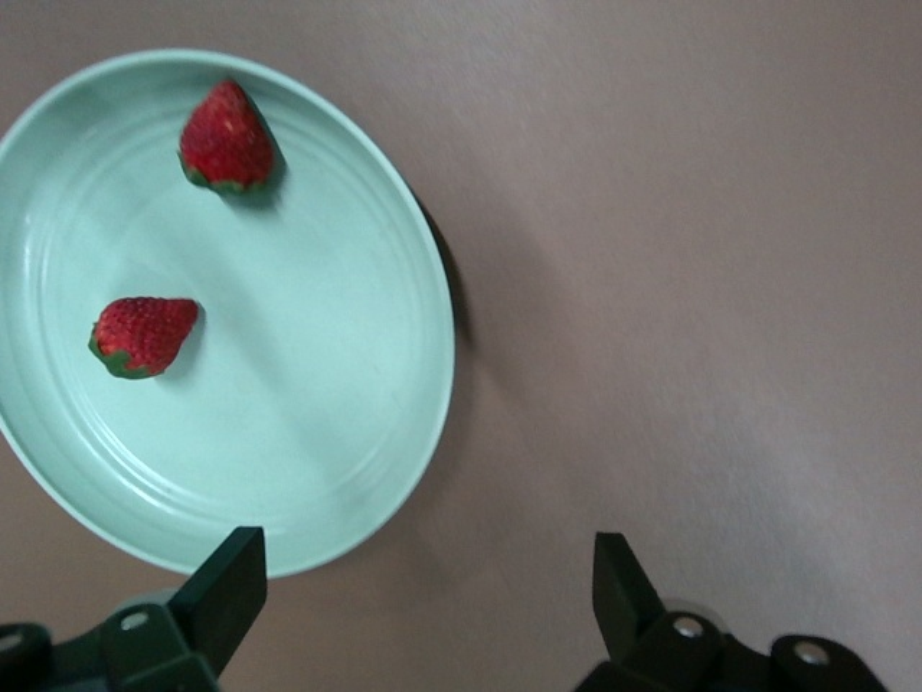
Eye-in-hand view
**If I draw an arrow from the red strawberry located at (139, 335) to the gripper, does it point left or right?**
Right

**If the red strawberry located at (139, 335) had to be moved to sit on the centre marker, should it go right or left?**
Right

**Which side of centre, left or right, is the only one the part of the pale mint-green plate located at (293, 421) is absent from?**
Right

